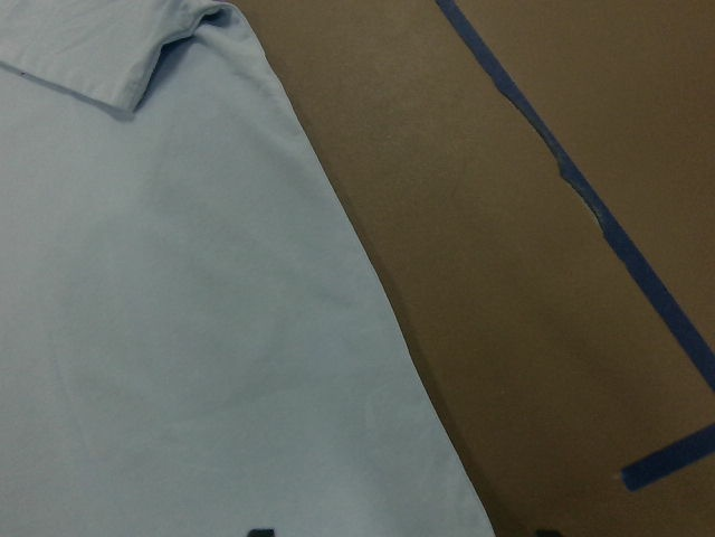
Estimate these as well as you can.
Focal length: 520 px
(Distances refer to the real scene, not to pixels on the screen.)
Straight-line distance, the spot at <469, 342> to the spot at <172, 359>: 0.167m.
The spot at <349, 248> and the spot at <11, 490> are 0.235m apart.
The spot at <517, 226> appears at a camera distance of 0.275m.
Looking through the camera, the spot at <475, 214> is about 0.282m away.
